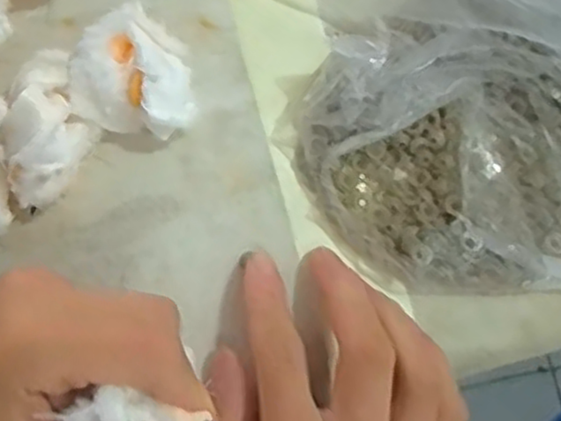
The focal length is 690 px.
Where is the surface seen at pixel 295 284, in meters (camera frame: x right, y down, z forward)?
(0.005, 0.032, 0.327)

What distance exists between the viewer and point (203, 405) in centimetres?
24.6

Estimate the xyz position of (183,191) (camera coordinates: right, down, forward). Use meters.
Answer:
(-0.045, -0.009, 0.321)

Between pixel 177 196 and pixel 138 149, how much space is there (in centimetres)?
2.8

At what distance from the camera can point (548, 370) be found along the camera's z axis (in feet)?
3.670

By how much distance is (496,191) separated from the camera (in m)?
0.344

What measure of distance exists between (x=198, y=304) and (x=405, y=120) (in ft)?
0.403

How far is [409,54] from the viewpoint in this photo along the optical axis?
313 mm

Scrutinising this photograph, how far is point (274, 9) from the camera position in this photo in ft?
1.127

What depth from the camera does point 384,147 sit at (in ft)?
1.097

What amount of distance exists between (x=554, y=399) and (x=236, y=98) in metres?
0.911

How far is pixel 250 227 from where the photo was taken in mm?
326

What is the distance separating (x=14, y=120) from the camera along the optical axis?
0.264 metres

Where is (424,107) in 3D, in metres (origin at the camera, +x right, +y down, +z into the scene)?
(0.061, -0.046, 0.314)

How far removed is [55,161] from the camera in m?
0.277

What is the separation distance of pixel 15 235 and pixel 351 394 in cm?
15.7

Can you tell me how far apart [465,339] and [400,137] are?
93 millimetres
